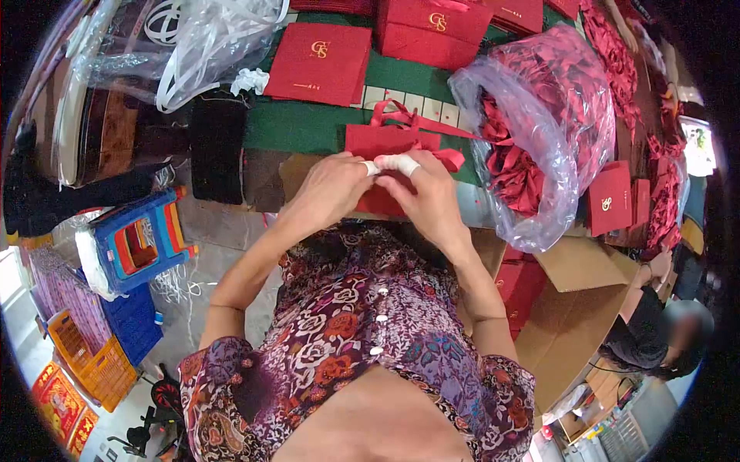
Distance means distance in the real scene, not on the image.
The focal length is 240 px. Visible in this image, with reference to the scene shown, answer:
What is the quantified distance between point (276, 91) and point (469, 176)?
346 millimetres

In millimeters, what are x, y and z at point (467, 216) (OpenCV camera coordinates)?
(188, -23, 384)

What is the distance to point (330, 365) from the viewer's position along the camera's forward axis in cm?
19.5

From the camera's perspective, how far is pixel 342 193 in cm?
26.9

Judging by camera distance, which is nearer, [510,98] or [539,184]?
[510,98]

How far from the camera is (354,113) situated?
0.337 metres

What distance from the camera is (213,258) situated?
1027mm

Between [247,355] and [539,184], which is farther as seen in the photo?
[539,184]

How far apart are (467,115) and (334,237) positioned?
0.331 metres

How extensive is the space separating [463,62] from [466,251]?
0.284 metres

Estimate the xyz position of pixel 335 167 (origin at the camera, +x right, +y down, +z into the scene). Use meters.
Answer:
(-0.028, -0.070, 0.262)

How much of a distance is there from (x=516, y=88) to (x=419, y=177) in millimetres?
205

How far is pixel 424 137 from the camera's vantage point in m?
0.326

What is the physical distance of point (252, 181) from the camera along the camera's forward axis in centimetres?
38.1

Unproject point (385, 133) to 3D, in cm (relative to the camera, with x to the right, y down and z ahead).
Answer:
(3.8, -13.9, 32.5)

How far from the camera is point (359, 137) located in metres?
0.325

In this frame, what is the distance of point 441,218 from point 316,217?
144 millimetres

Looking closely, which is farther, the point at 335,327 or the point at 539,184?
the point at 539,184

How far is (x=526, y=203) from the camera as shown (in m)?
0.324

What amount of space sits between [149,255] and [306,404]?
1249mm

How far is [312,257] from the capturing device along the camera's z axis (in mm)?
476
